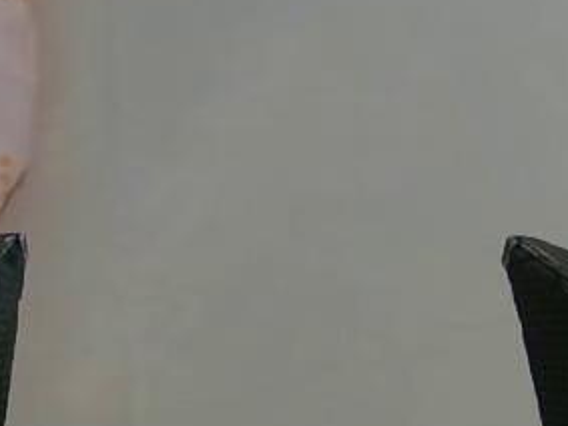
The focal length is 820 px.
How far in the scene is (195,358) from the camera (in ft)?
1.248

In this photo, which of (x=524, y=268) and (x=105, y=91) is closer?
(x=524, y=268)

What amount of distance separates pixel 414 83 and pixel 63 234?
202 mm

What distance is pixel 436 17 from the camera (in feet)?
1.547

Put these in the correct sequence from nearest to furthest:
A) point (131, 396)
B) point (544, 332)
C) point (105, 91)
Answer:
point (544, 332) < point (131, 396) < point (105, 91)

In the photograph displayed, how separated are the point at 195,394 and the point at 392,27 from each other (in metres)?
0.234

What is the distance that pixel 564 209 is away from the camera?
1.316 feet

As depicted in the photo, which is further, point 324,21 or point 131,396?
point 324,21

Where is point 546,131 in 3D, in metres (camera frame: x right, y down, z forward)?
(0.131, -0.041, 0.425)

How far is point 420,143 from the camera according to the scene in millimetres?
428

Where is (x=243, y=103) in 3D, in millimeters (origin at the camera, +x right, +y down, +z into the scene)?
(-21, -60, 450)

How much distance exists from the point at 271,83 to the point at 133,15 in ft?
0.339

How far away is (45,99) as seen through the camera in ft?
1.507

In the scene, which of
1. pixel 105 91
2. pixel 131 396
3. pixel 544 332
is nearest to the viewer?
pixel 544 332

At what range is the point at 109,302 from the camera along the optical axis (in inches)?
15.53

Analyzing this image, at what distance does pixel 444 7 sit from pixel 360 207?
0.142 m

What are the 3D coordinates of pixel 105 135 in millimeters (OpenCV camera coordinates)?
(-97, -42, 445)

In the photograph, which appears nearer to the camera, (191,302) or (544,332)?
(544,332)

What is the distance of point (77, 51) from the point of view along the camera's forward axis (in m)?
0.479

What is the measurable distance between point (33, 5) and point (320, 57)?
18.4 centimetres

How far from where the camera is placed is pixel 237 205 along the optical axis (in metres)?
0.419

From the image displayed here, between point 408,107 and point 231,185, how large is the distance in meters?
0.102

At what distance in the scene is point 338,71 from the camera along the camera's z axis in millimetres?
457
